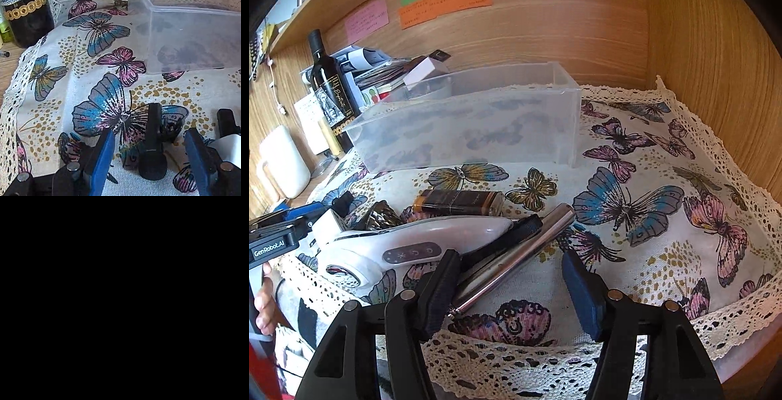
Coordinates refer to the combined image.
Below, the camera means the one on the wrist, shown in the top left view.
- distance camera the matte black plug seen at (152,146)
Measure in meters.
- It's about 0.113 meters away.
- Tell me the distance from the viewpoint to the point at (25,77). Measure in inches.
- I'd say 7.0 inches.
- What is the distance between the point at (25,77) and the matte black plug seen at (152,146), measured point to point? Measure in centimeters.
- They're about 15.4 centimeters apart.
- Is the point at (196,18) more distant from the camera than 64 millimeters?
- Yes
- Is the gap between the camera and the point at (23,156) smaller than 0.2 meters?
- Yes
